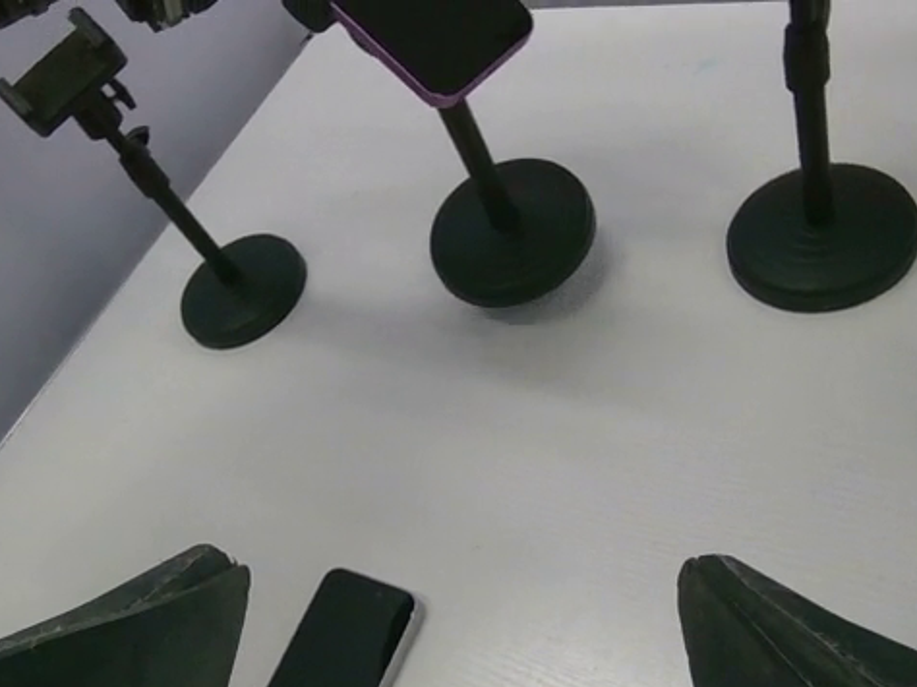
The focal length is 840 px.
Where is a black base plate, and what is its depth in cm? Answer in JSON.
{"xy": [498, 269], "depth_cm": 54.9}
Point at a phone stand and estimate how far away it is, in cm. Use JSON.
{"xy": [246, 285], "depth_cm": 66.9}
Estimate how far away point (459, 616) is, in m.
0.475
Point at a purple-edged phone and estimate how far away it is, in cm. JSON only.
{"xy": [440, 39], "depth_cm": 36.3}
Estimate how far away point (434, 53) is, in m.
0.363
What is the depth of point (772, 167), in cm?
56.5
